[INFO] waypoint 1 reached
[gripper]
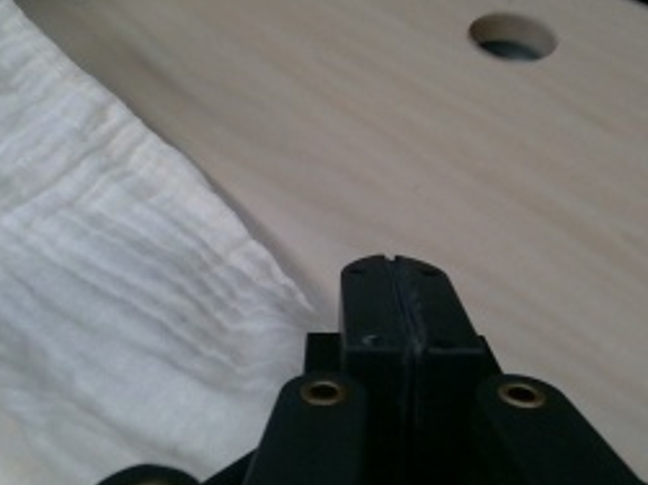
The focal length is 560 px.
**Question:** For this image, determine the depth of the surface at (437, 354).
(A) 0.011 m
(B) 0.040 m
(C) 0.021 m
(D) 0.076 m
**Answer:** D

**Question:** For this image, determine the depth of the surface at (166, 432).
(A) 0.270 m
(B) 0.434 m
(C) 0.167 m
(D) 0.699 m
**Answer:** C

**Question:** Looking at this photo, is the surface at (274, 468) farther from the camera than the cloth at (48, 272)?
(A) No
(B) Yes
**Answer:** A

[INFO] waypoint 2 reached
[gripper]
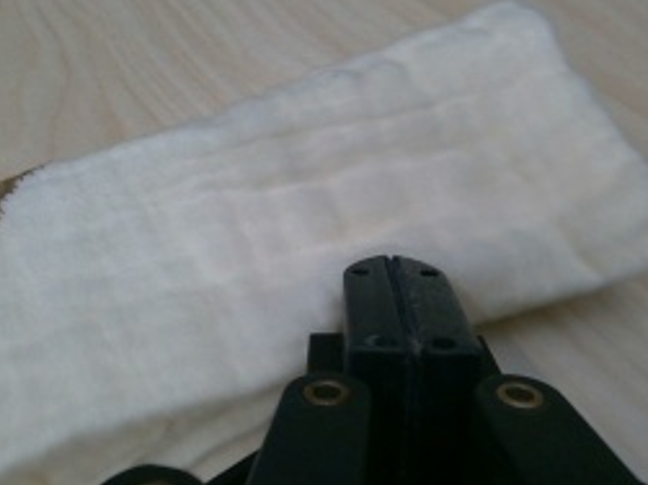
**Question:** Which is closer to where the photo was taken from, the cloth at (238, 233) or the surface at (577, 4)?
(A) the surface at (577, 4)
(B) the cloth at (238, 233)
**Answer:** B

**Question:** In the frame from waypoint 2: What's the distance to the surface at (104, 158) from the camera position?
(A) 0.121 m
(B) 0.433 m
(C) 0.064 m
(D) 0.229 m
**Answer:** A

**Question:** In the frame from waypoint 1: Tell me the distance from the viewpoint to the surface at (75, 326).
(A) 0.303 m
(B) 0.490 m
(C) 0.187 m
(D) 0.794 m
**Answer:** C

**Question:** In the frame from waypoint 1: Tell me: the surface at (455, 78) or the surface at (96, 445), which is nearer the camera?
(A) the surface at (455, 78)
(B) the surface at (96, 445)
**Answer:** B

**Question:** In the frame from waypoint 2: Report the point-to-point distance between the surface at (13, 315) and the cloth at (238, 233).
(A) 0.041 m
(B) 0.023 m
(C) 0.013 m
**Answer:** A

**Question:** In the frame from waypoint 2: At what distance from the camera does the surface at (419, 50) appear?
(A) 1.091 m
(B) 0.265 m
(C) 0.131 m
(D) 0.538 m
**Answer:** C

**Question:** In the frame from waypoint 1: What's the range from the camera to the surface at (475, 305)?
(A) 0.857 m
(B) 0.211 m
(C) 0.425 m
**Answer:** B

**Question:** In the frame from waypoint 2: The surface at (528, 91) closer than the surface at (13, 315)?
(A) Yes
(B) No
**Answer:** B

